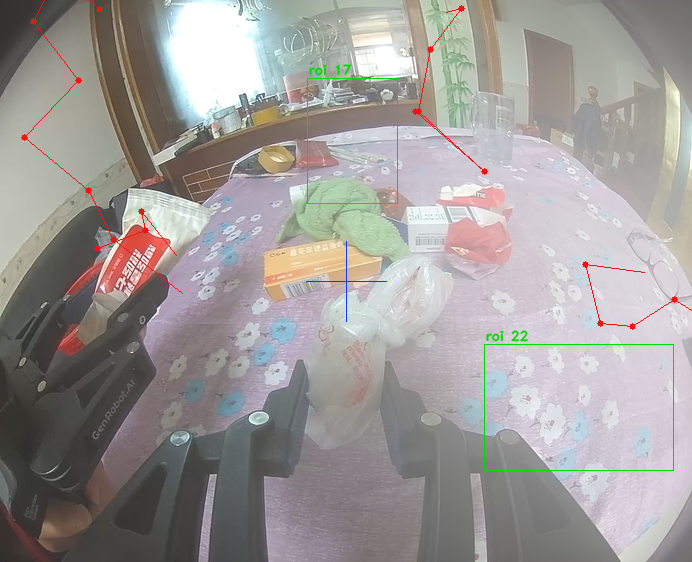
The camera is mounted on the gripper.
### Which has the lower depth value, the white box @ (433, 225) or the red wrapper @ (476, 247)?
the red wrapper

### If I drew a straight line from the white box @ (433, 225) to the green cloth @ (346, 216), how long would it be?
82 mm

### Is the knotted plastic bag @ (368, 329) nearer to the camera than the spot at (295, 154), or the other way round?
the knotted plastic bag @ (368, 329)

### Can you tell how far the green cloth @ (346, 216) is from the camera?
220 mm

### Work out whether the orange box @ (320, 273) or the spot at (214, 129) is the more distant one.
the spot at (214, 129)

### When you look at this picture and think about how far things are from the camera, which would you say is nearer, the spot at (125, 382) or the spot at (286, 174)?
the spot at (125, 382)

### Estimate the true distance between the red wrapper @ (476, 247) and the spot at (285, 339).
172 mm

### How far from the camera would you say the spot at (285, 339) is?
209 mm

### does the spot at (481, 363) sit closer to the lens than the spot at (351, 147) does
yes

